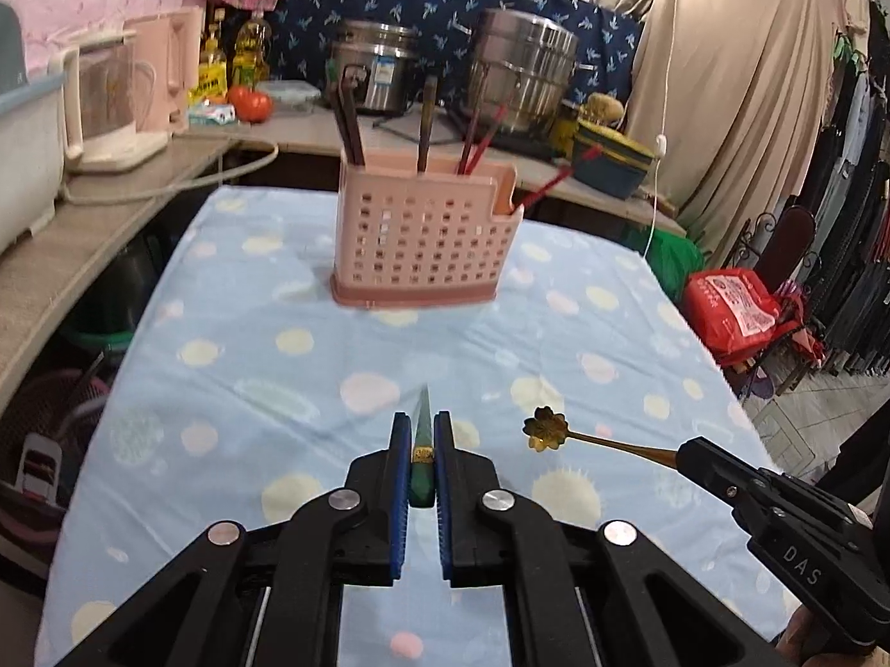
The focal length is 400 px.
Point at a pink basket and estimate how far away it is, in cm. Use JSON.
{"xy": [429, 239], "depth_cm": 36.7}
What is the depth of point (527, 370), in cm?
37.1
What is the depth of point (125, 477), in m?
0.21
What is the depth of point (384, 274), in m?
0.38
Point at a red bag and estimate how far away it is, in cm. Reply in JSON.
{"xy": [728, 308], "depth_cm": 89.2}
